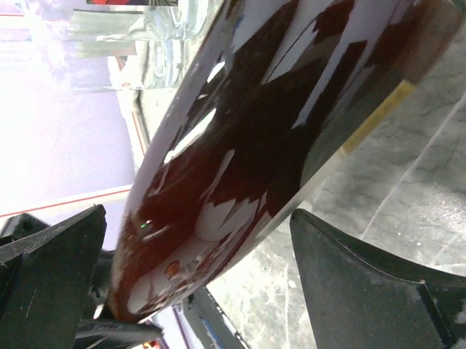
Q: Figure out whether the bottle at [306, 65] lies left or right of the hand.
[a] left
[b] right
A: b
